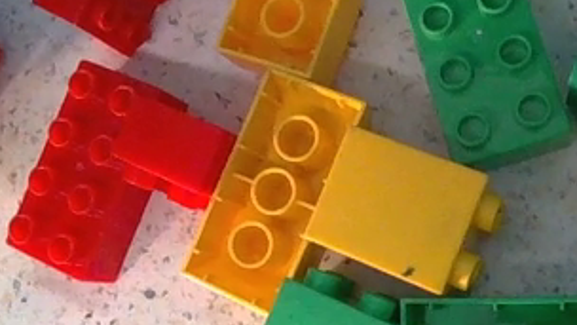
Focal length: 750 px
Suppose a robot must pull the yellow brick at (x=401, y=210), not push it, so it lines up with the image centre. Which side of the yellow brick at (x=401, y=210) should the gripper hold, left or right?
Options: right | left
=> left
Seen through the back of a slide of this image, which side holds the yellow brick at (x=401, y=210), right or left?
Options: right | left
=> left
